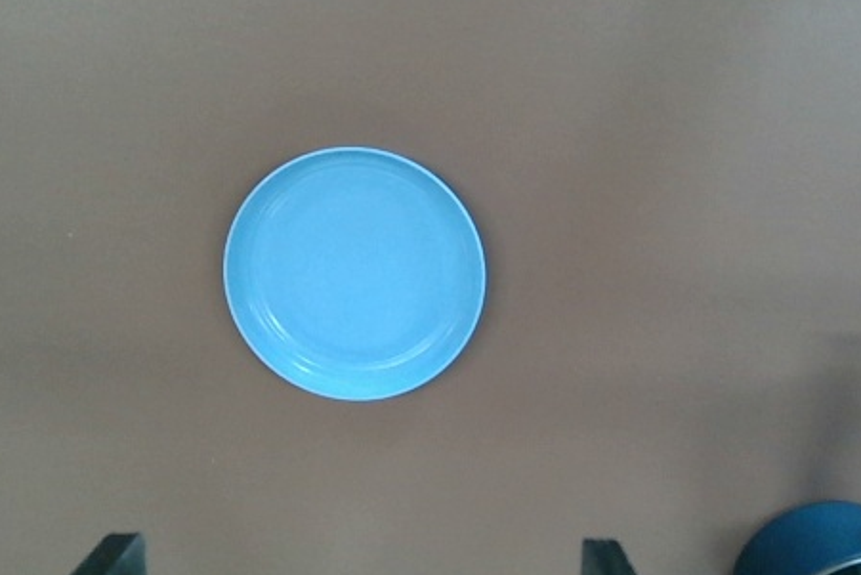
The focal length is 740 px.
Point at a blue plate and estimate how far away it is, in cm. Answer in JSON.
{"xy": [352, 256], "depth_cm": 57.5}
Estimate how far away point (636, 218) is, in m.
0.56
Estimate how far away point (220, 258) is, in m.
0.58
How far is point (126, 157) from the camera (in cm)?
56.6
